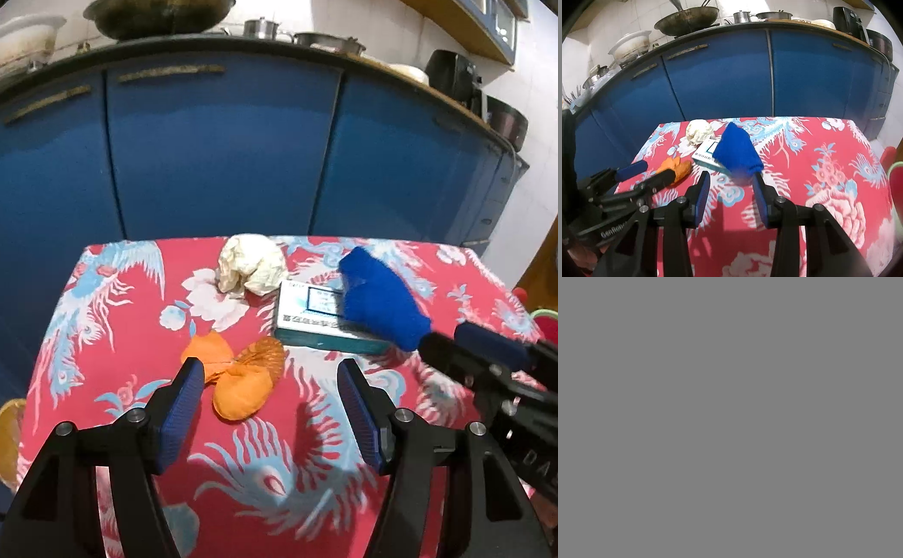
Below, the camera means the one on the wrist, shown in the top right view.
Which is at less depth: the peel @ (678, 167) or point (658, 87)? The peel @ (678, 167) is in front.
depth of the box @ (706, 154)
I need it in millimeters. Roughly 209 mm.
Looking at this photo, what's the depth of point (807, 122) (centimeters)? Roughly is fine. It's roughly 25 cm from the lens.
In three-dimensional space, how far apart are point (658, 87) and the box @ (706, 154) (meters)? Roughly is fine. 0.39 m
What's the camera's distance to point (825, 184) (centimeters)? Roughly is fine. Its depth is about 14 cm.
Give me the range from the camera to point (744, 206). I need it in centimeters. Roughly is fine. It's roughly 15 cm from the lens.
